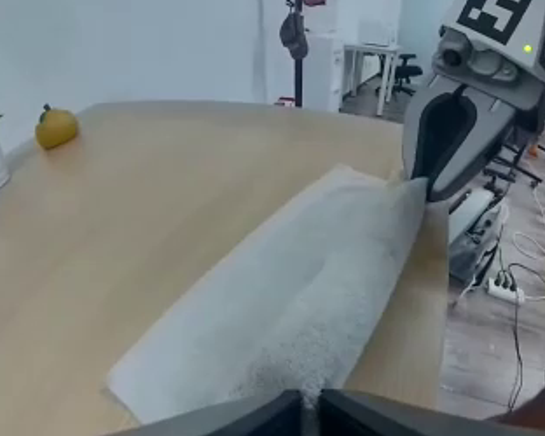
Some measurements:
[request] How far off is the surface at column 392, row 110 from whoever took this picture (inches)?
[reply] 124.7 in.
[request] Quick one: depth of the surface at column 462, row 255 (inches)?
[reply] 38.8 in.
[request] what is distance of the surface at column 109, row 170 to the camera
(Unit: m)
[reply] 0.367 m.
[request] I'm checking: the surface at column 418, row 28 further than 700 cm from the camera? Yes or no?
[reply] No.
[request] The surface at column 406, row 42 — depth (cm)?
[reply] 380.5 cm.
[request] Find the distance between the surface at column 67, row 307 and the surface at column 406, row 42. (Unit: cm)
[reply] 530.8 cm.
